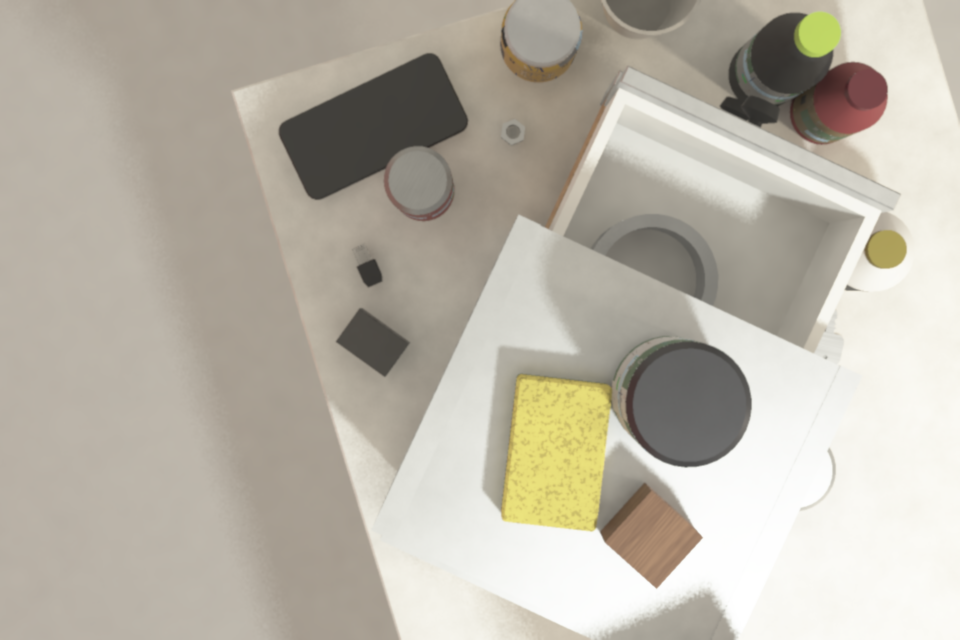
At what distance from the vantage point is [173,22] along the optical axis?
7.399ft

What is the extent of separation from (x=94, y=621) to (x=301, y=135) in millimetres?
1129

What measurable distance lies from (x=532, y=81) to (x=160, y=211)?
1008 mm

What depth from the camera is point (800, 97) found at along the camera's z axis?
135.0 cm

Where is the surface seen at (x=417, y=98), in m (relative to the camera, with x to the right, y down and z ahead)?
(-0.053, -0.188, 1.382)

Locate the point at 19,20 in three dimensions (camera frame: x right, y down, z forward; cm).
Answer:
(-63.7, -41.4, 225.5)

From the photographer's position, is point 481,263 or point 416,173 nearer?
point 416,173

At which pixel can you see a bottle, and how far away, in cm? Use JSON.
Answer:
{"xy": [840, 104], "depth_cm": 125.2}

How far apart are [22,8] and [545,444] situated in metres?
1.487

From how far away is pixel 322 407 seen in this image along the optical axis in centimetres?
226.7

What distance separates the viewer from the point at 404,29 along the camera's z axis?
2.255m

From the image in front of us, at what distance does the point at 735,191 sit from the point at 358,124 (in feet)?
1.134

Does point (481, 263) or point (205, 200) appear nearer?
point (481, 263)

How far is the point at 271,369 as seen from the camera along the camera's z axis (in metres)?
2.265

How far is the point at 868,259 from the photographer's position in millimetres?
1260

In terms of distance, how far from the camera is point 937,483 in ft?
4.585

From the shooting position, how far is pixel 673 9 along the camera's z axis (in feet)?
4.482

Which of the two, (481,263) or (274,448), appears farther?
(274,448)
